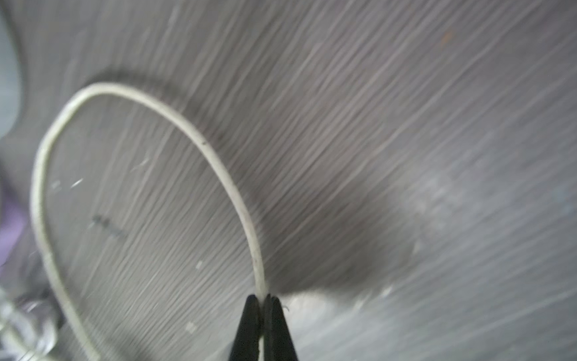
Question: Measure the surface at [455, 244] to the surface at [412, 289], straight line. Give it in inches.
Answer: 0.8 inches

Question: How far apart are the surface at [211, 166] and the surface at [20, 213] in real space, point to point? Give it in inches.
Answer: 5.7 inches

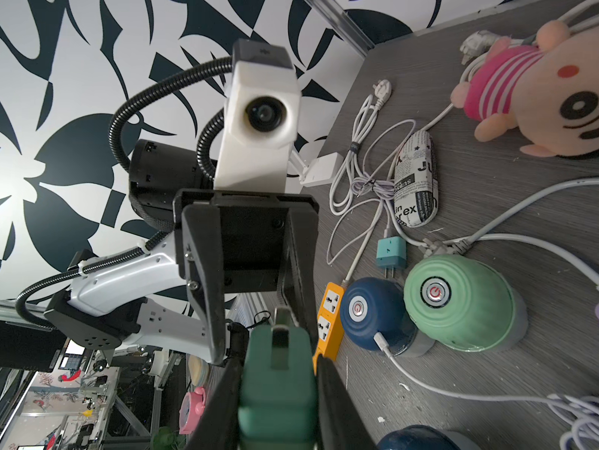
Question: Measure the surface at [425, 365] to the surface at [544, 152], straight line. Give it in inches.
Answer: 10.7 inches

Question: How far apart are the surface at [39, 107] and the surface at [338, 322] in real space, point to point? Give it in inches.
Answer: 29.2 inches

